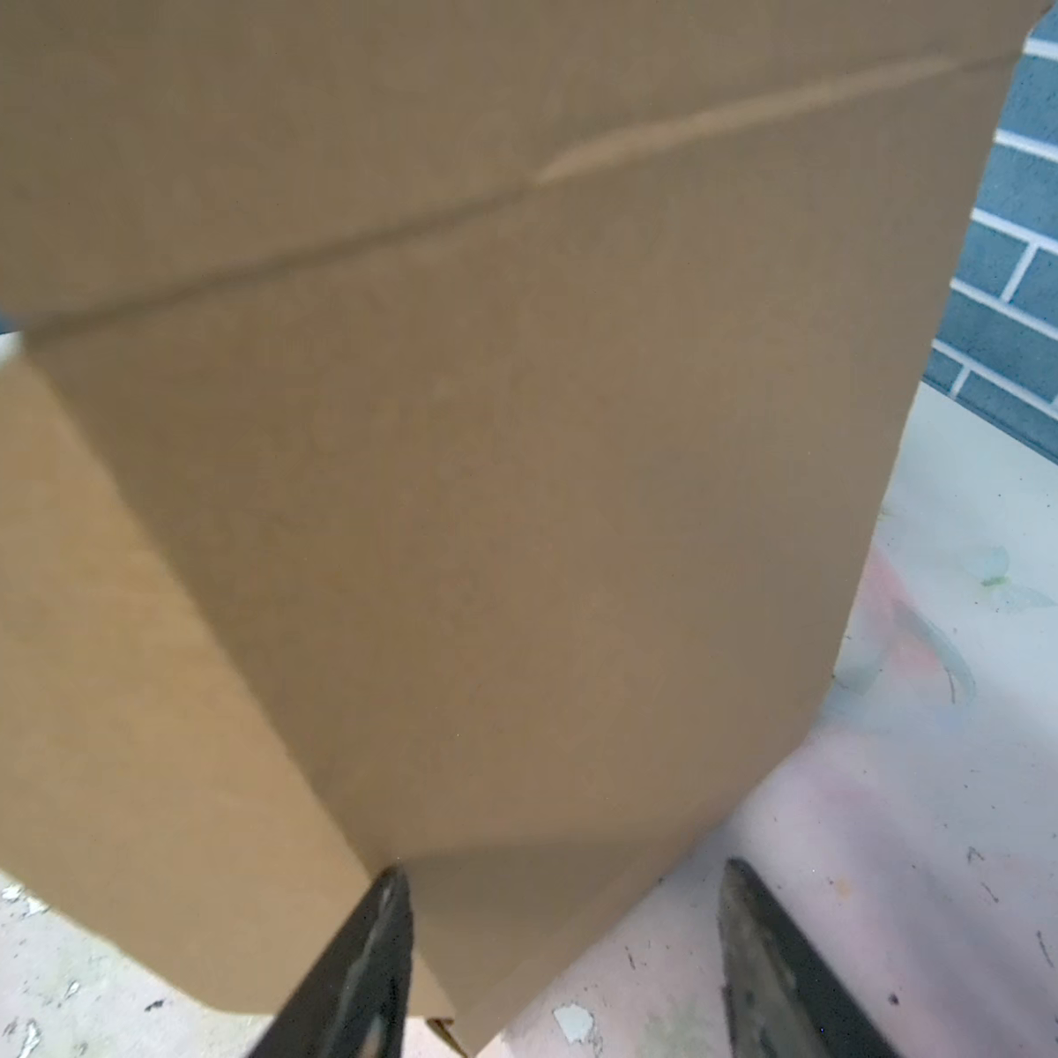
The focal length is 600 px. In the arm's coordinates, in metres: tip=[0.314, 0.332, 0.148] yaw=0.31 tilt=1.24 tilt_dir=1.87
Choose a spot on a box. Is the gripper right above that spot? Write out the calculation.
Box: pixel (372, 560)
Going straight down, the gripper lands at: (539, 1034)
Error right in the picture ≈ -0.021 m
Error up in the picture ≈ 0.018 m
Picture right, in the arm's axes = (cos(yaw), sin(yaw)) = (cos(0.31), sin(0.31)) = (0.952, 0.305)
Picture up, in the arm's axes = (-sin(yaw), cos(yaw)) = (-0.305, 0.952)
Move = error right × picture right + error up × picture up = -0.021 × (0.952, 0.305) + 0.018 × (-0.305, 0.952) = (-0.025, 0.011) m
Target = tip + move = (0.314, 0.332) + (-0.025, 0.011) = (0.289, 0.343) m
Distance to move = √((-0.025)² + 0.011²) = 0.027 m
Lined up (within 0.02 m)? 0.027 ≥ 0.02, so no
